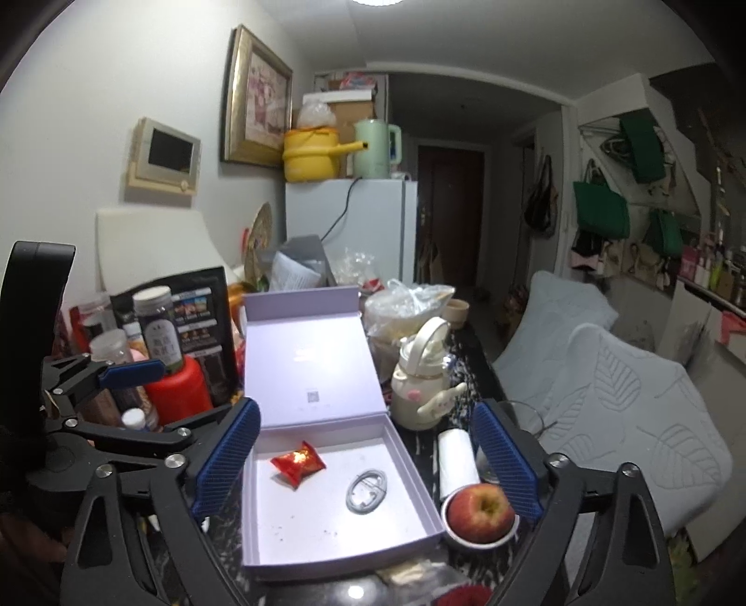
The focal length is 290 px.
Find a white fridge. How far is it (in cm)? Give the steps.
Position in the image: (359, 224)
Edges: (286, 231), (416, 231)
Size in pixels = 416 - 286 = 130 px
Real size ≈ 50.3 cm
Distance = focal length * real size / size in pixels = 290 * 50.3 / 130 = 112.2 cm
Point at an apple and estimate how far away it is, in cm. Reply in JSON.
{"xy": [481, 512], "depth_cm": 24.1}
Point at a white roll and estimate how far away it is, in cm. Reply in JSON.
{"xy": [456, 459], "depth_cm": 37.4}
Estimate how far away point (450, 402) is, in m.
0.436
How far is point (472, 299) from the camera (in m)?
3.476
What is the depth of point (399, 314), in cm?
53.1
